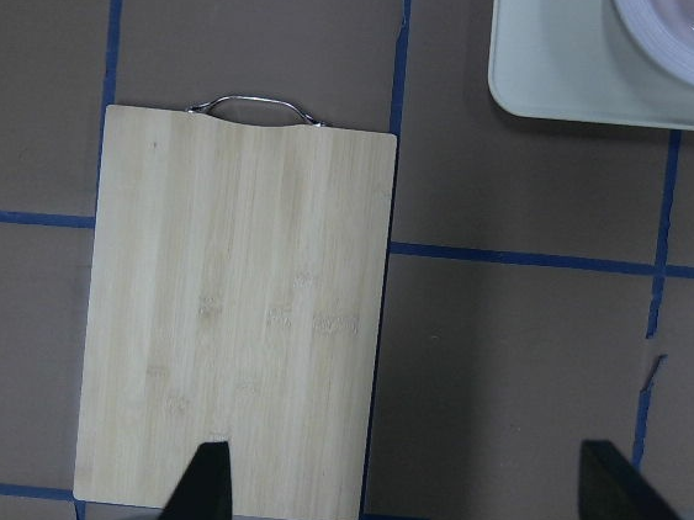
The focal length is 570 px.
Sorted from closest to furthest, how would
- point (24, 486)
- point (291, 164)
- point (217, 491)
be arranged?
point (217, 491) → point (291, 164) → point (24, 486)

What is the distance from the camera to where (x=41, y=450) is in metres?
0.497

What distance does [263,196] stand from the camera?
18.53 inches

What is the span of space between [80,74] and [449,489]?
0.473m

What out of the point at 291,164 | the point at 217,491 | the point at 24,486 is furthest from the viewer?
the point at 24,486

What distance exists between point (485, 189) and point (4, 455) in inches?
18.58

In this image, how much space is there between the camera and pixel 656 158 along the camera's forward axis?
480 mm

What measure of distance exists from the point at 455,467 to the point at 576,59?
1.195ft

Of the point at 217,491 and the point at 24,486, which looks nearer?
the point at 217,491

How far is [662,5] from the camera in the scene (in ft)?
1.550

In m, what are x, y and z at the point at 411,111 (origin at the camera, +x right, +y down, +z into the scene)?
(0.054, -0.126, 0.481)

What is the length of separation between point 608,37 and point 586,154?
0.099 metres

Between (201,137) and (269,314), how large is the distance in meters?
0.156

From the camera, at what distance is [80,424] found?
0.485 meters

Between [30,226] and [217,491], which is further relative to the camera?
[30,226]

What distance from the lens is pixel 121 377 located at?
0.481 meters

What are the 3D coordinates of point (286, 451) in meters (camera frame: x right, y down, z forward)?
(-0.051, 0.162, 0.488)

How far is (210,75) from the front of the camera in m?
0.478

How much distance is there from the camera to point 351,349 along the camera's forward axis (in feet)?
1.580

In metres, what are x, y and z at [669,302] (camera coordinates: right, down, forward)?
(0.278, 0.037, 0.488)

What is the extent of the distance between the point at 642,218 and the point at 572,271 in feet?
0.244

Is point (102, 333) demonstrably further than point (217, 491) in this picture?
Yes

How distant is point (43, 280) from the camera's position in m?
0.488
